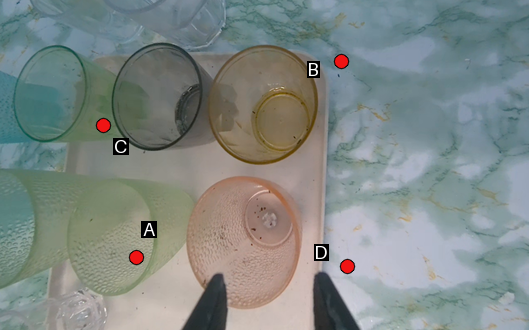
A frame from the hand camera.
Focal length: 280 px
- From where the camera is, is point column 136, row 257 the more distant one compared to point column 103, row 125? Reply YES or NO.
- NO
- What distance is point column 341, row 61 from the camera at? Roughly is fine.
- 24 centimeters
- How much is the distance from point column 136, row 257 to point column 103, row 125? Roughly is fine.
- 11 centimeters
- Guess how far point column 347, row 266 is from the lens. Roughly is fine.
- 24 centimeters
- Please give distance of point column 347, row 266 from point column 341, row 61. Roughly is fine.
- 17 centimeters
